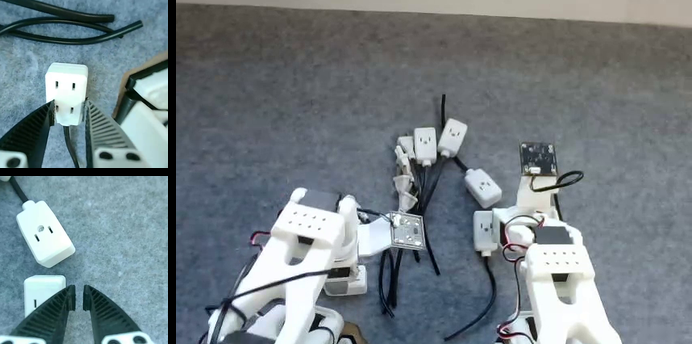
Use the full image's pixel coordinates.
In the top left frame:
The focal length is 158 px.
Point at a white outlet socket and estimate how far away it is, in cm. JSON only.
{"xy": [66, 82], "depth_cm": 13.2}
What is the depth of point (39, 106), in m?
0.16
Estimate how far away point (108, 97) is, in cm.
16.4
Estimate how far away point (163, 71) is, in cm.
14.3
